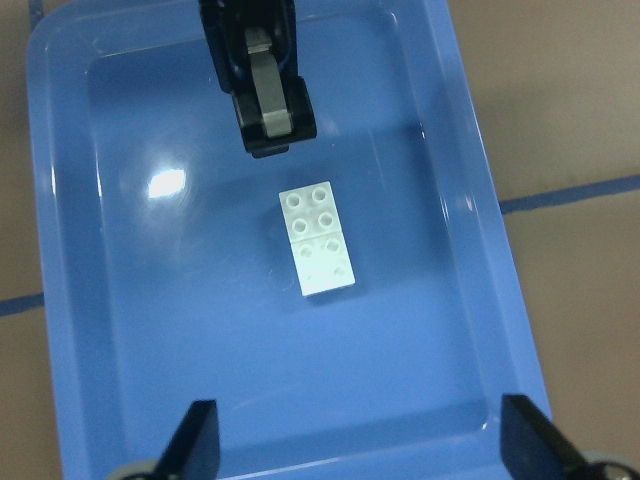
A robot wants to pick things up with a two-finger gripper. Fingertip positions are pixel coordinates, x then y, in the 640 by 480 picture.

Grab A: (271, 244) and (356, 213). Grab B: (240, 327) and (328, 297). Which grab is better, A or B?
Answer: A

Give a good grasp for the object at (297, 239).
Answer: [[275, 251], [358, 231]]

